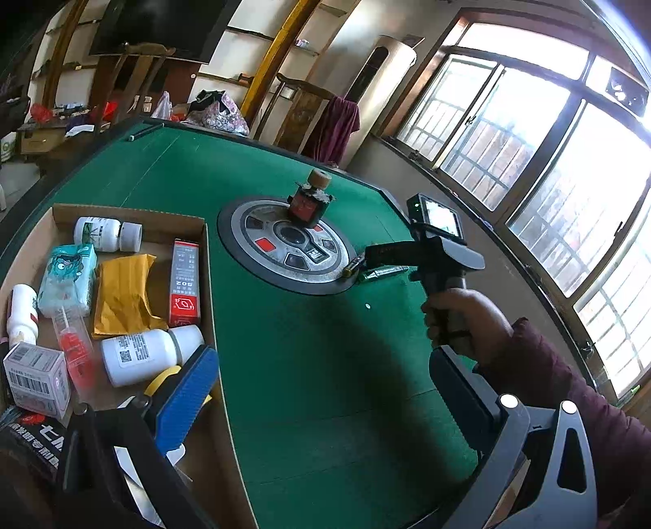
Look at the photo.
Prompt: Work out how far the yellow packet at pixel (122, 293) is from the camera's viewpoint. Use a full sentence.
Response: In camera coordinates, the yellow packet at pixel (122, 293) has a depth of 148mm.

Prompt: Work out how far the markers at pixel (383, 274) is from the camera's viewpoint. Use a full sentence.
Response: In camera coordinates, the markers at pixel (383, 274) has a depth of 402mm.

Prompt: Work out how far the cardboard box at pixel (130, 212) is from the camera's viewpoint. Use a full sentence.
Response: In camera coordinates, the cardboard box at pixel (130, 212) has a depth of 196mm.

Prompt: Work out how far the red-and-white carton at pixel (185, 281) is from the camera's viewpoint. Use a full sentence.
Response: In camera coordinates, the red-and-white carton at pixel (185, 281) has a depth of 190mm.

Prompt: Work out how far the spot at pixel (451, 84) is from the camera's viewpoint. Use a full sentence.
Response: In camera coordinates, the spot at pixel (451, 84) has a depth of 1390mm.

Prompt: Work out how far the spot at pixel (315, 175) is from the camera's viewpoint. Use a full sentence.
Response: In camera coordinates, the spot at pixel (315, 175) has a depth of 358mm.

